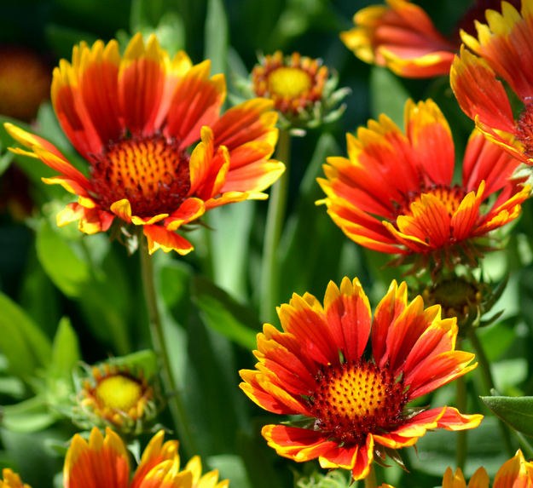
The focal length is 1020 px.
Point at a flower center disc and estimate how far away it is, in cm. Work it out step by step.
Position in the image: (142, 175)
Edge pixels: (91, 172), (189, 177)
Apparent size = √((189 - 91)² + (177 - 172)²) = 98 px
Real size ≈ 2.5 cm
Distance = focal length · real size / apparent size = 1020 · 2.5 / 98 = 26.0 cm
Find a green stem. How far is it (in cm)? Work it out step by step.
Position in the image: (163, 353)
Edge pixels: (141, 234), (188, 457)
Apparent size = √((188 - 141)² + (457 - 234)²) = 228 px
Real size ≈ 5.8 cm
Distance = focal length · real size / apparent size = 1020 · 5.8 / 228 = 25.9 cm
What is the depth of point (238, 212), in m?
0.34
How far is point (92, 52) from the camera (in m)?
0.26
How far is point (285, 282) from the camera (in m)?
0.31
